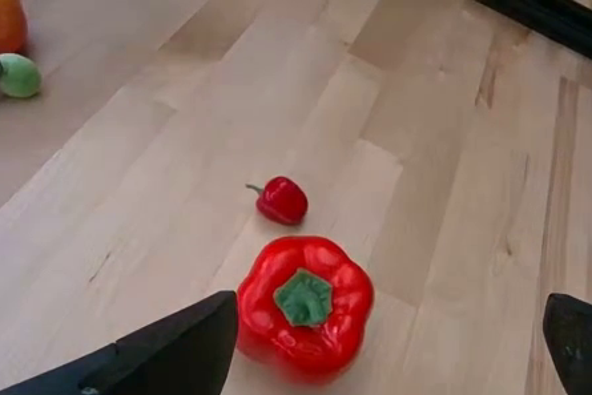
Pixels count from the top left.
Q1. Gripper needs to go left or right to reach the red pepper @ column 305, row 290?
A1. left

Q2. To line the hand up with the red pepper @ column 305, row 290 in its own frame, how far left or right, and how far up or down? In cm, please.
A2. left 3.0 centimeters; down 4.1 centimeters

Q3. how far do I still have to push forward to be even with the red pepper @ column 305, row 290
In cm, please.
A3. 9.9 centimeters

